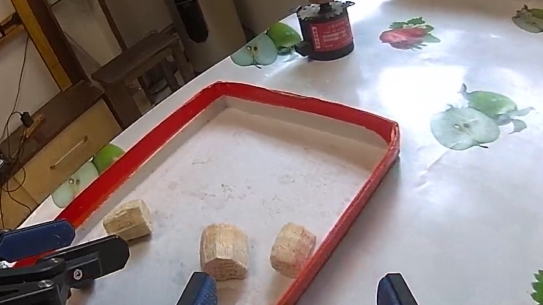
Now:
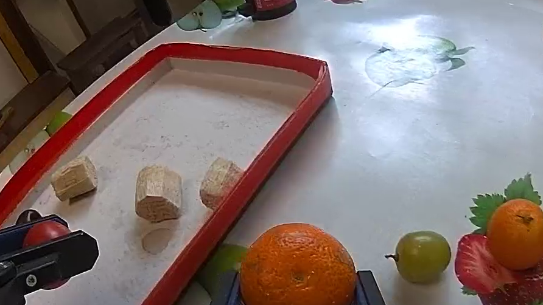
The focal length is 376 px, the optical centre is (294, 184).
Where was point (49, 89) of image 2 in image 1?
[82, 98]
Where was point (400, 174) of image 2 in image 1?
[468, 247]
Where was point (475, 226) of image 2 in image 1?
[535, 302]
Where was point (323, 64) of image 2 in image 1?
[395, 125]
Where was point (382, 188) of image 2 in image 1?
[451, 261]
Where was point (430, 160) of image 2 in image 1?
[496, 232]
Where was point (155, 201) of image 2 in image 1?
[224, 263]
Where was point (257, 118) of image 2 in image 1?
[323, 176]
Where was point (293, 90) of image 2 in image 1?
[360, 147]
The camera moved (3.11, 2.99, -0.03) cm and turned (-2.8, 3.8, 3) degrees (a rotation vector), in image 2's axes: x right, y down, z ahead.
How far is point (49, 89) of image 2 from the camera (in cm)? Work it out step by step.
Same point in image 1: (82, 98)
Lens distortion: too large to triangulate
Depth by eye ~ 154.7 cm
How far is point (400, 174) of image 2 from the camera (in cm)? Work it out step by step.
Same point in image 1: (468, 247)
Lens distortion: too large to triangulate
Depth by eye ~ 22.5 cm
